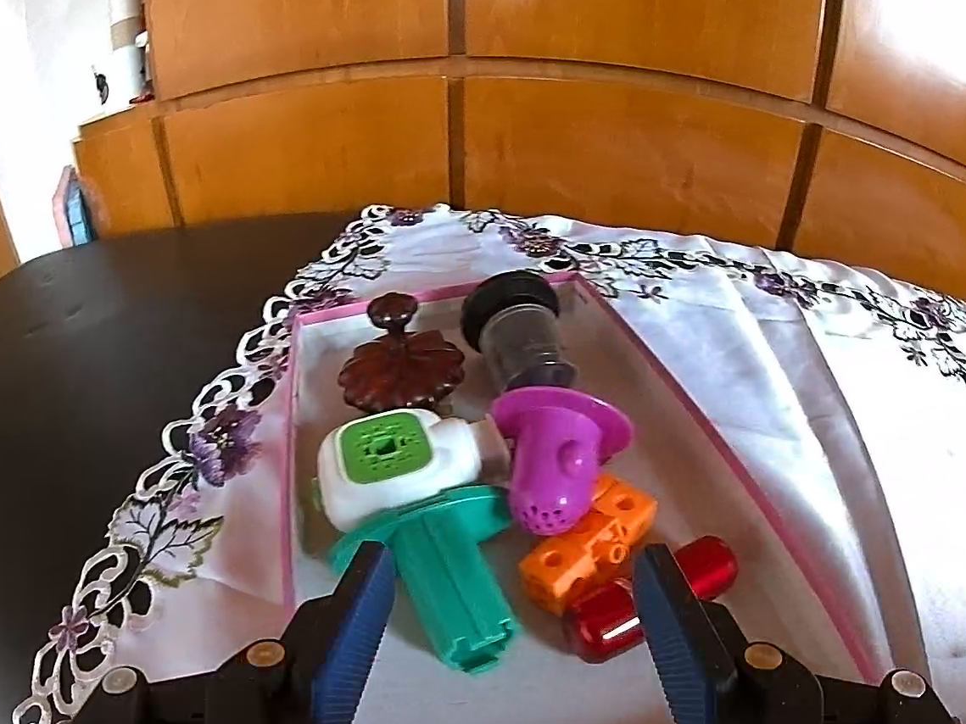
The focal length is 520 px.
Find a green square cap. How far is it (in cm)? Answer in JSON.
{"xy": [389, 468], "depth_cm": 19.0}
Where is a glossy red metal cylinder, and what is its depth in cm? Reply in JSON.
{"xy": [605, 624], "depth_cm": 16.5}
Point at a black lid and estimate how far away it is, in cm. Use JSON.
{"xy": [507, 293], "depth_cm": 26.8}
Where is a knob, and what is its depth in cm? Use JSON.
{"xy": [398, 370], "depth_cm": 24.7}
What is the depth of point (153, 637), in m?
0.169
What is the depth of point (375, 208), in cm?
49.6
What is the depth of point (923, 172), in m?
0.422
